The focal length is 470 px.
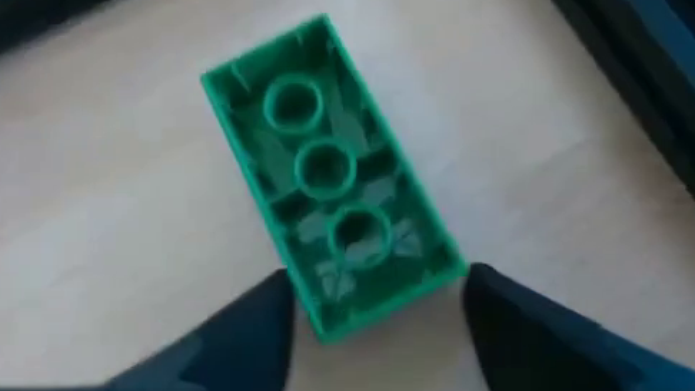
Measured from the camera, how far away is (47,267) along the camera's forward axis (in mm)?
110

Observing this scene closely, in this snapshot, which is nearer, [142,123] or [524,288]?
[524,288]

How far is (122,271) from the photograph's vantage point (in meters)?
0.109

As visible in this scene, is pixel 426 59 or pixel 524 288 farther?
pixel 426 59

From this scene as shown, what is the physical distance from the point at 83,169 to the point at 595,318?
0.125 metres

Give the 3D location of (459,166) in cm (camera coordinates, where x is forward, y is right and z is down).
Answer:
(10.8, 2.6, -0.7)

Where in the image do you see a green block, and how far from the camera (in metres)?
(326, 195), 0.095 metres

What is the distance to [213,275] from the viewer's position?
0.107m

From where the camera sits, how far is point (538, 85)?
0.363ft

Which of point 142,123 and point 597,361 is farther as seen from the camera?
point 142,123

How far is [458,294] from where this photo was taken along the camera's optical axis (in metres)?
0.104

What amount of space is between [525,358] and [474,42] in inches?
2.91

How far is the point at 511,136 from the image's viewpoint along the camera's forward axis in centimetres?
10.9

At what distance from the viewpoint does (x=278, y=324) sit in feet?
0.278

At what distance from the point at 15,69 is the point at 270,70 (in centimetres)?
7.4

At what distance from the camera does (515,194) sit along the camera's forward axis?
106 millimetres

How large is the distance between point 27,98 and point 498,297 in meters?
0.125

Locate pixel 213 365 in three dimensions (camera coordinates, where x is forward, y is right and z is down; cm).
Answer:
(6.2, -1.8, 2.3)
